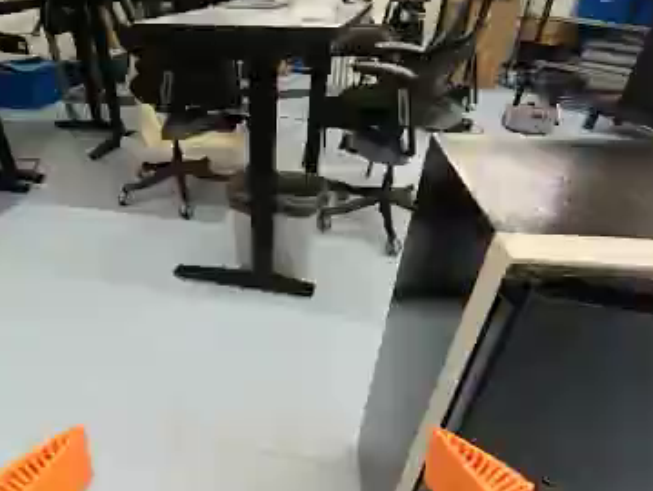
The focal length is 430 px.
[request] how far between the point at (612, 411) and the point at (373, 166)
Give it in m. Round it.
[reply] 2.58 m
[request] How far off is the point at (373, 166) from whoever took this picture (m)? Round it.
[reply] 2.95 m
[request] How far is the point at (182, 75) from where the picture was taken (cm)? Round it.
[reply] 187 cm
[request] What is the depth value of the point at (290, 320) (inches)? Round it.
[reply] 60 in
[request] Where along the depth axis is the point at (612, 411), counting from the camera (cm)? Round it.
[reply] 45 cm
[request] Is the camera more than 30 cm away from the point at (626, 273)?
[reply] yes
